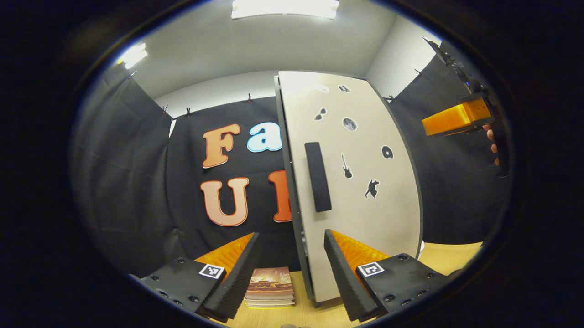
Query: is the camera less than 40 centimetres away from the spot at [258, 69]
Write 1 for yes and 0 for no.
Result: 0
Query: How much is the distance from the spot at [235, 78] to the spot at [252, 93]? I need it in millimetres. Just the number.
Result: 232
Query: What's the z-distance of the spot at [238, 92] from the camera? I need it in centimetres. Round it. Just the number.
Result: 79
